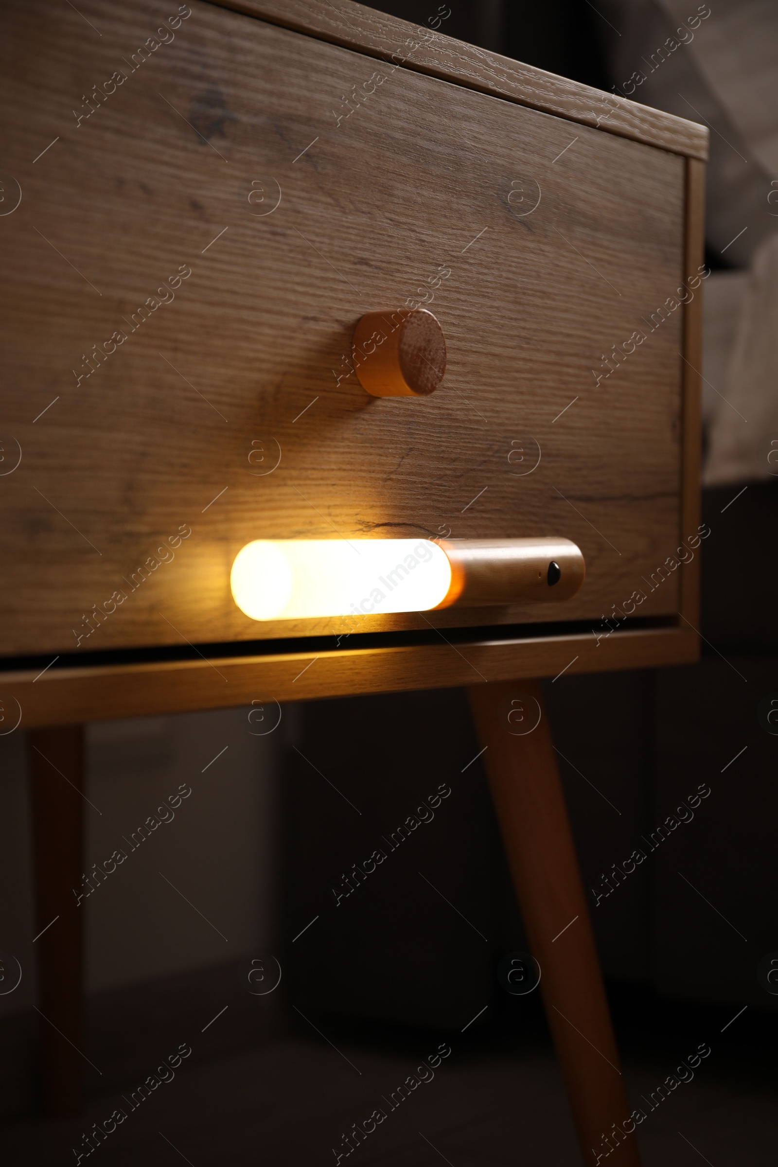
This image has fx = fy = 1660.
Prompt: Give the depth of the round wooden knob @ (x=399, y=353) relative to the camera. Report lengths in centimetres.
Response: About 70.4 centimetres from the camera.

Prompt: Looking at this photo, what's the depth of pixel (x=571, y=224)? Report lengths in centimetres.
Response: Pixel (x=571, y=224) sits about 81.7 centimetres away.

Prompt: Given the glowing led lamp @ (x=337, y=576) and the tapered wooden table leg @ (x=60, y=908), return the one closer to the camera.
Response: The glowing led lamp is closer to the camera.

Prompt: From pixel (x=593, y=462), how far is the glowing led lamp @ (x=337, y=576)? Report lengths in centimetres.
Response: Estimated: 19.3 centimetres.

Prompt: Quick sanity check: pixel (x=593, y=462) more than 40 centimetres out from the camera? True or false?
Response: true

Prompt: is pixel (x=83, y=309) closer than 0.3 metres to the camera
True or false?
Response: false

